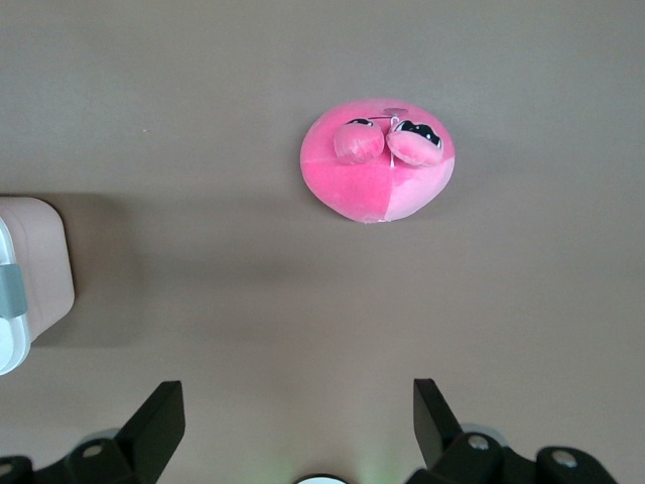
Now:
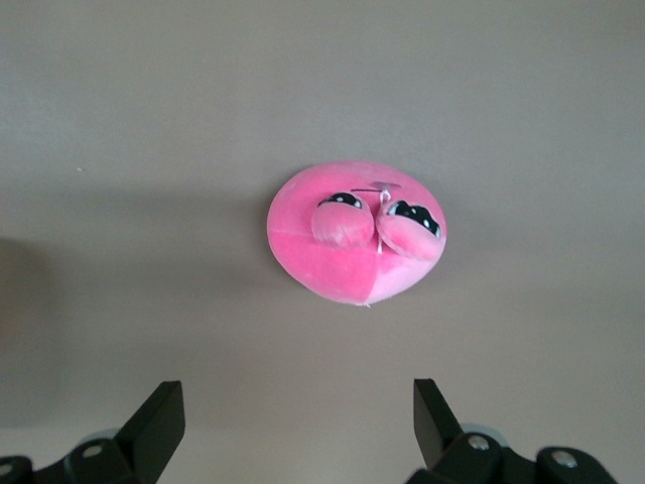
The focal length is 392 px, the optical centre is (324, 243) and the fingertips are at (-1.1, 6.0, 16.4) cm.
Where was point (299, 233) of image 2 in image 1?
[326, 159]
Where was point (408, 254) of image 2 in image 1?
[413, 161]
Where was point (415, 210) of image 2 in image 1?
[419, 127]
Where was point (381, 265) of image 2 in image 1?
[394, 178]
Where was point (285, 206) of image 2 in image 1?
[314, 139]
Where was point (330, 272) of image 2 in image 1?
[353, 189]
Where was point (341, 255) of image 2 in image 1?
[360, 171]
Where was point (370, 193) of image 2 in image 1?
[382, 119]
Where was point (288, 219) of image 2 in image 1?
[317, 149]
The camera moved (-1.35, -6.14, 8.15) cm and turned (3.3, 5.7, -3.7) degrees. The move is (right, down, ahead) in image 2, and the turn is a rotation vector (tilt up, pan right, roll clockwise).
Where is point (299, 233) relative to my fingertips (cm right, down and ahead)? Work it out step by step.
Match in image 1: (326, 159)
Lens distortion: small
Without the rotation = (326, 159) rotated by (-3.3, -5.7, 3.7) degrees = (292, 181)
Disparity in y = 181 - 233 = -52 px
Pixels from centre = 181 - 243 = -62 px
Depth = (focal length * move down - pixels from centre * move ahead) / disparity = (392 * (-6.14) - (-62) * 8.15) / (-52) = (-2406.88 - (-505.3)) / (-52) = -1901.58 / (-52) = 36.6 cm
Right of the camera = (x - centre x) * depth / focal length = (299 - 324) * 36.6 / 392 = -2.3 cm
Down from the camera = (y - centre y) * depth / focal length = (233 - 243) * 36.6 / 392 = -0.9 cm
From the fingertips = (right, down, depth) - fingertips = (-2.3, -0.9, 36.6) - (-1.1, 6.0, 16.4) = (-1.2, -6.9, 20.2) cm
If I closed now, would that point be between the fingertips? no
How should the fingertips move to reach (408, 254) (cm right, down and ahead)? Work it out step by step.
Match in image 1: (413, 161)
Lens distortion: small
Without the rotation = (413, 161) rotated by (-3.3, -5.7, 3.7) degrees = (376, 190)
Disparity in y = 190 - 254 = -64 px
Pixels from centre = 190 - 243 = -53 px
Depth = (focal length * move down - pixels from centre * move ahead) / disparity = (392 * (-6.14) - (-53) * 8.15) / (-64) = (-2406.88 - (-431.95)) / (-64) = -1974.93 / (-64) = 30.9 cm
Right of the camera = (x - centre x) * depth / focal length = (408 - 324) * 30.9 / 392 = 6.6 cm
Down from the camera = (y - centre y) * depth / focal length = (254 - 243) * 30.9 / 392 = 0.9 cm
From the fingertips = (right, down, depth) - fingertips = (6.6, 0.9, 30.9) - (-1.1, 6.0, 16.4) = (7.7, -5.1, 14.5) cm
If I closed now, would that point be between the fingertips? no
